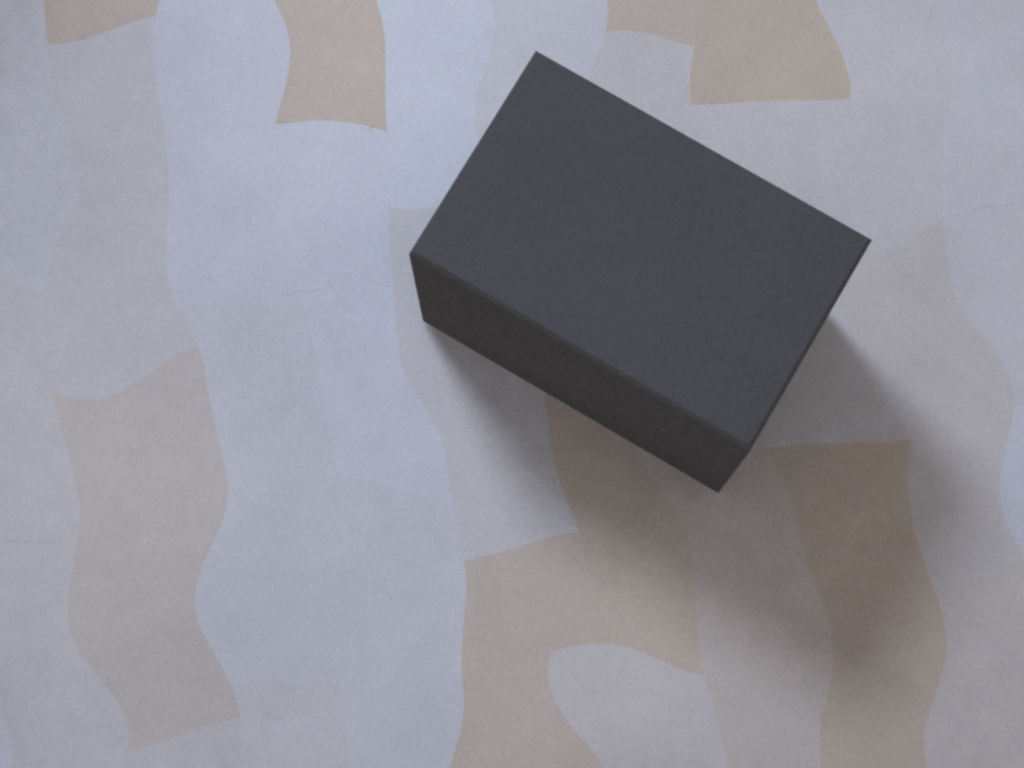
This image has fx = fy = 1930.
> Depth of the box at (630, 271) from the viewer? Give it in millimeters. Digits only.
368
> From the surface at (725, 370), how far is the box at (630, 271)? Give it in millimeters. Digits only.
26
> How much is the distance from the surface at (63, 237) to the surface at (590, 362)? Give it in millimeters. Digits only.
134
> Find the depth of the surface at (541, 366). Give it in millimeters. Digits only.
398
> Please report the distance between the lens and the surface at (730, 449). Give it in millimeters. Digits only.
370
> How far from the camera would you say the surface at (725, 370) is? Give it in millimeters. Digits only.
364
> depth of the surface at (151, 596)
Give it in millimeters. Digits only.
415
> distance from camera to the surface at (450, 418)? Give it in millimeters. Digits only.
422
